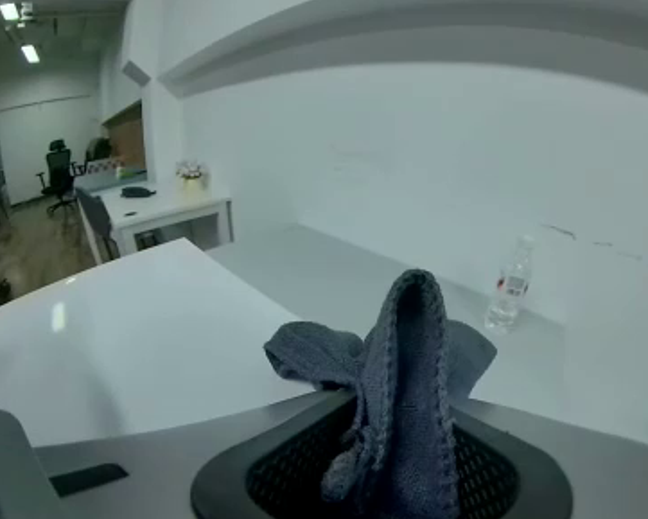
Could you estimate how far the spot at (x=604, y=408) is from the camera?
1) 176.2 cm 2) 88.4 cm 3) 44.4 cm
3
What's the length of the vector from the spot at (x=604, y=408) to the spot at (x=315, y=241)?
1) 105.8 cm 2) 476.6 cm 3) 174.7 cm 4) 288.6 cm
1
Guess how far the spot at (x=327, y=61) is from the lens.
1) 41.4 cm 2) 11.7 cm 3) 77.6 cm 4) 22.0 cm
3
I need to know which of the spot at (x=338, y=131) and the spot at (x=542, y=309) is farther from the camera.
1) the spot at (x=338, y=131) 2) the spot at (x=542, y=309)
1
